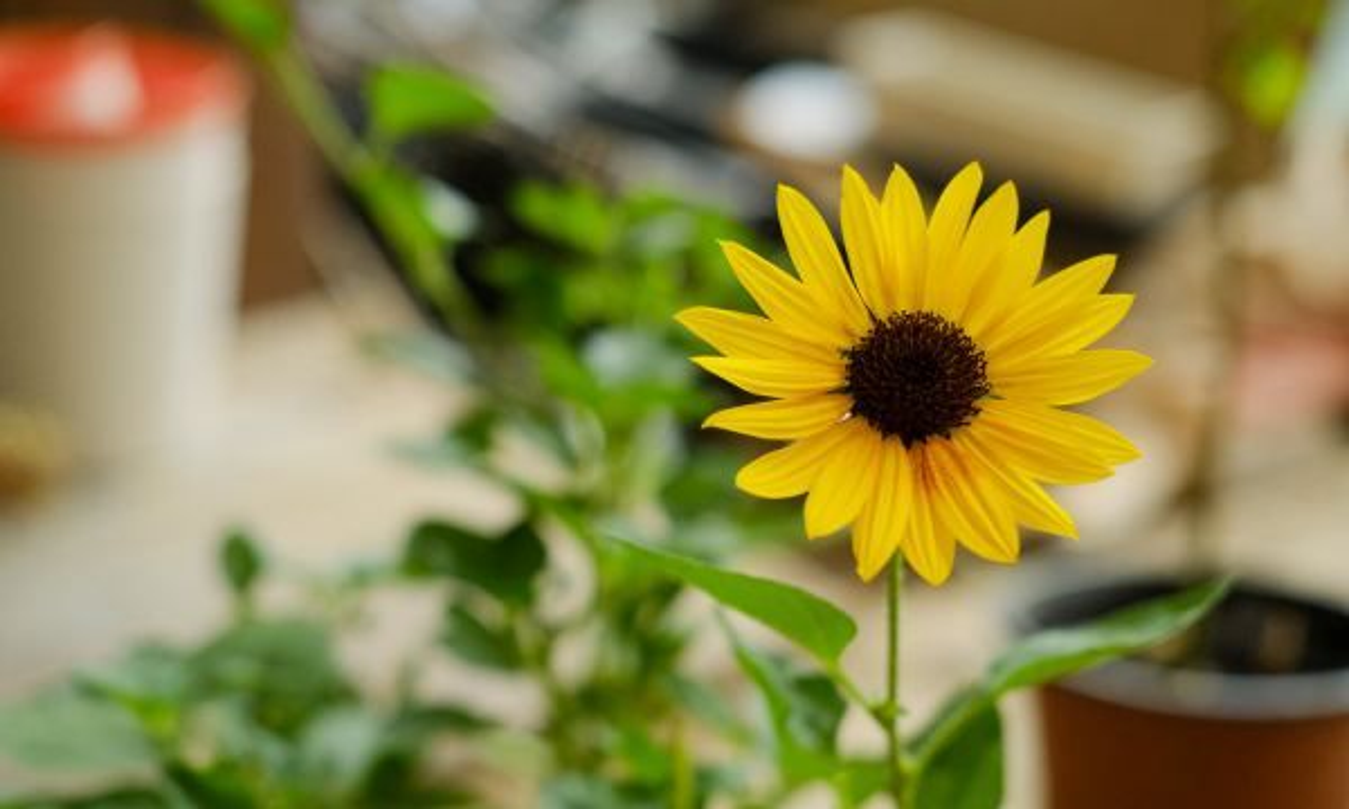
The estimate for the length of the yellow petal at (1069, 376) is 2.7 centimeters.
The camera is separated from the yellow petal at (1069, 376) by 51.2 centimeters.
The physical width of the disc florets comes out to 2.4 centimeters.
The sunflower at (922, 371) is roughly 8.2 centimeters across.
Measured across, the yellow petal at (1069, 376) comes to 0.8 centimeters.
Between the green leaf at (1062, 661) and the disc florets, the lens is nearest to the disc florets.
